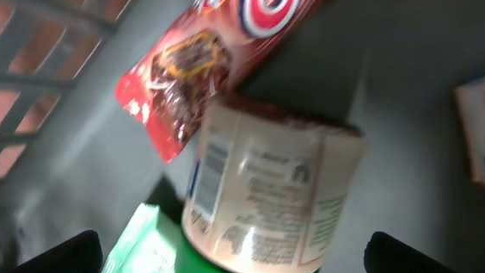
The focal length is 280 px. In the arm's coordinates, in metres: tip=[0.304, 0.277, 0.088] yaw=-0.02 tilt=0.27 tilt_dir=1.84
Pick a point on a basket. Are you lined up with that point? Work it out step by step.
Basket: at (5, 79)
Where the gripper would land: (228, 242)
Offset right in the picture ~ -0.085 m
Offset up in the picture ~ 0.056 m
Picture right, in the arm's axes = (cos(yaw), sin(yaw)) = (cos(-0.02), sin(-0.02)) = (1.000, -0.020)
Picture up, in the arm's axes = (-sin(yaw), cos(yaw)) = (0.020, 1.000)
Move = offset right * picture right + offset up * picture up = -0.085 * (1.000, -0.020) + 0.056 * (0.020, 1.000) = (-0.084, 0.058) m
Target = tip + move = (0.304, 0.277) + (-0.084, 0.058) = (0.220, 0.335) m
Length of the move = sqrt((-0.084)**2 + 0.058**2) = 0.102 m
Lined up (within 0.02 m)? 0.102 >= 0.02, so no
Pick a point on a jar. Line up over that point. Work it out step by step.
Jar: at (267, 200)
Where the gripper would land: (228, 242)
Offset right in the picture ~ 0.013 m
Offset up in the picture ~ 0.017 m
Picture right, in the arm's axes = (cos(yaw), sin(yaw)) = (cos(-0.02), sin(-0.02)) = (1.000, -0.020)
Picture up, in the arm's axes = (-sin(yaw), cos(yaw)) = (0.020, 1.000)
Move = offset right * picture right + offset up * picture up = 0.013 * (1.000, -0.020) + 0.017 * (0.020, 1.000) = (0.013, 0.017) m
Target = tip + move = (0.304, 0.277) + (0.013, 0.017) = (0.317, 0.294) m
Length of the move = sqrt(0.013**2 + 0.017**2) = 0.021 m
Lined up already (within 0.02 m)? 0.021 >= 0.02, so no
